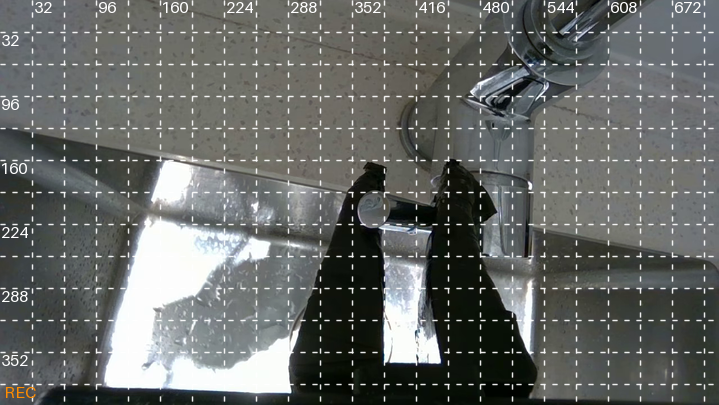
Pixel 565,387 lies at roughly 40.8 cm from the camera.
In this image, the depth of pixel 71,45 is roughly 18.5 cm.
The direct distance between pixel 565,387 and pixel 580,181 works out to 30.1 cm.
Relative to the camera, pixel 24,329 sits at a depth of 23.1 cm.
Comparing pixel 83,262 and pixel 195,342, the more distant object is pixel 195,342.
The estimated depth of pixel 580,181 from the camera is 22.4 cm.
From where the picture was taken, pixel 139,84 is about 18.9 cm away.
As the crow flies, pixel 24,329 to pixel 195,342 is 15.1 cm.
